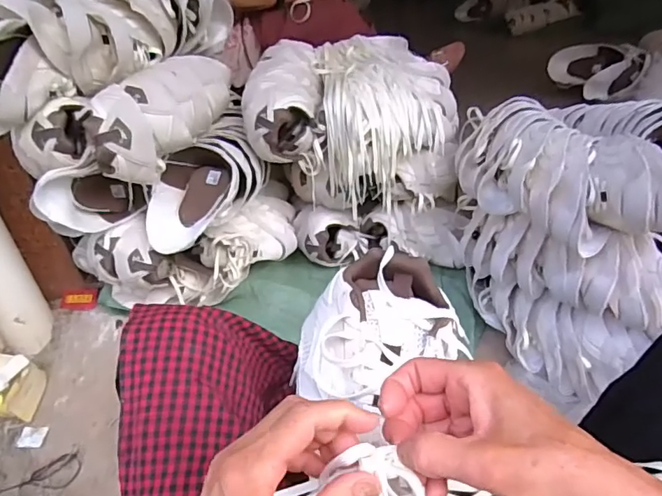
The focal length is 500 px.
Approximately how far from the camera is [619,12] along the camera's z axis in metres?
2.039

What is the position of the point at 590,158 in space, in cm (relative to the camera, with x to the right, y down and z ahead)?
(38.2, -13.0, 75.8)

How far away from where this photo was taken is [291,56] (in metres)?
1.061

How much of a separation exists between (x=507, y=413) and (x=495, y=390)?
1.5 centimetres

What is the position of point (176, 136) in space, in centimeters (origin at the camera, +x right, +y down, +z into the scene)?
(-25.7, -18.4, 84.7)

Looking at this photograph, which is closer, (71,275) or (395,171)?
(395,171)

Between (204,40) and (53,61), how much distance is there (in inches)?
13.11

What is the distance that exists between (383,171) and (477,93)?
6.255 feet

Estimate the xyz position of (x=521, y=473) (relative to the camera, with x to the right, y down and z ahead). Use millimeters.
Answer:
(92, 109, 240)

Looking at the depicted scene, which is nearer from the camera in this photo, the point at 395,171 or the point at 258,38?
the point at 395,171

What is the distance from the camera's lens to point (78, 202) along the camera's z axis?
2.860 feet

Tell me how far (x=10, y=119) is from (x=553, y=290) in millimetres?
887

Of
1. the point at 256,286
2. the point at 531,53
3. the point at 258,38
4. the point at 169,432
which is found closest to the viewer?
the point at 169,432

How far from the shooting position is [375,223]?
3.490 feet

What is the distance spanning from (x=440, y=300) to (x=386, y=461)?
204 mm

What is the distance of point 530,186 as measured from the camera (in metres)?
0.812

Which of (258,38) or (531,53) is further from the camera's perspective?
(531,53)

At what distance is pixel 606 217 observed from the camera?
0.766 metres

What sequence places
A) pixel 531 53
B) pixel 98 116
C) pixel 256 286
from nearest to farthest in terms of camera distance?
pixel 98 116
pixel 256 286
pixel 531 53

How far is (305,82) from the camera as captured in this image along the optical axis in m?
0.997

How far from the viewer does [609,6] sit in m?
2.042

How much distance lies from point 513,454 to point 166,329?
316 millimetres

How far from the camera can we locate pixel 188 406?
40.9cm
